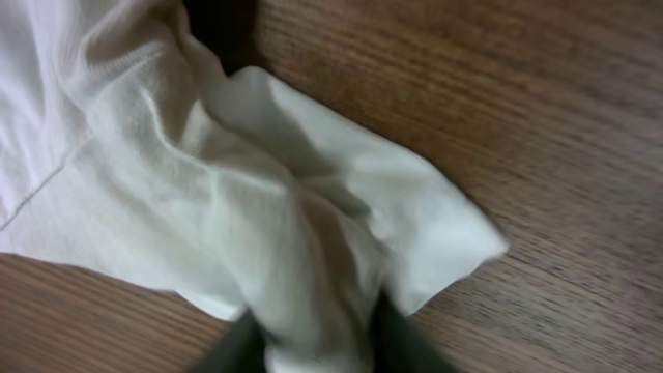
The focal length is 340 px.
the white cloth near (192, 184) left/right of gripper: Left
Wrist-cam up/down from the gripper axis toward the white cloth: Up
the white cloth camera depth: 7.8 centimeters
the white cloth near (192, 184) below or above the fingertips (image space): Above
